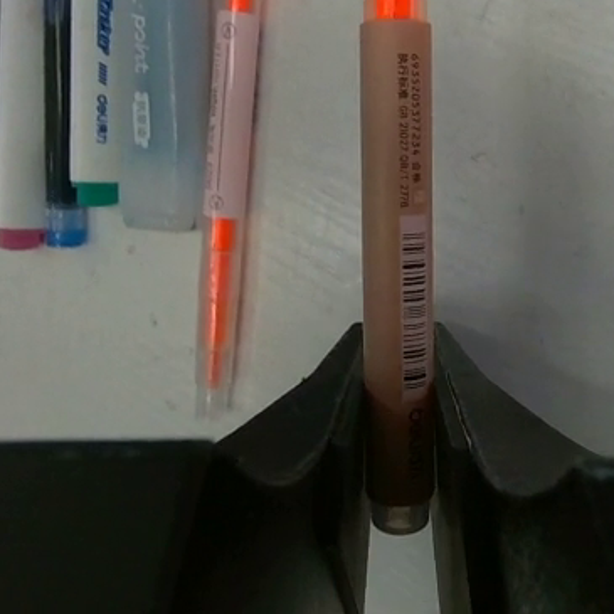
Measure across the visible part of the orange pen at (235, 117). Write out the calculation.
True size ≈ 1.0 cm
Edges: (210, 116), (252, 119)
Size in the image = √((252 − 210)² + (119 − 116)²) = 42 px
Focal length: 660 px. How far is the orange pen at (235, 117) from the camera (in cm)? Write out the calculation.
Depth = focal length × true size / size in the image = 660 × 1.0 / 42 = 15.7 cm
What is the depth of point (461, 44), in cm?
14.2
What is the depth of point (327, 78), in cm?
15.3
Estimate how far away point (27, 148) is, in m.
0.177
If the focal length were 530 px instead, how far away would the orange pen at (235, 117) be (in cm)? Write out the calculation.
Depth = focal length × true size / size in the image = 530 × 1.0 / 42 = 12.6 cm
